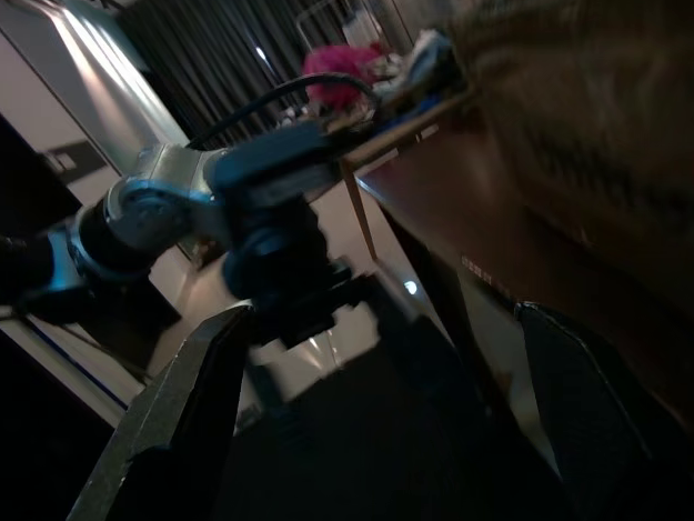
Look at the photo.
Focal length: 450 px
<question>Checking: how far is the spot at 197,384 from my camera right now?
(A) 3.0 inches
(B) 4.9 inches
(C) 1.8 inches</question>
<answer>(A)</answer>
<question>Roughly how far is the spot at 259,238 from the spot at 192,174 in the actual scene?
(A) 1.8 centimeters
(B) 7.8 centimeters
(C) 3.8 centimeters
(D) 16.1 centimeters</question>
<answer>(B)</answer>
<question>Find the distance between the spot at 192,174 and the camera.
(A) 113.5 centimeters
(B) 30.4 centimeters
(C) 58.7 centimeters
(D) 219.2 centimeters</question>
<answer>(B)</answer>
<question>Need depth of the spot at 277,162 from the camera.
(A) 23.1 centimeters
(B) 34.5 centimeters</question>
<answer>(A)</answer>
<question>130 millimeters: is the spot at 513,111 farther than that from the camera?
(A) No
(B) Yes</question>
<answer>(B)</answer>
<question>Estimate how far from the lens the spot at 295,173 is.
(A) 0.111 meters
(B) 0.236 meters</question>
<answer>(B)</answer>
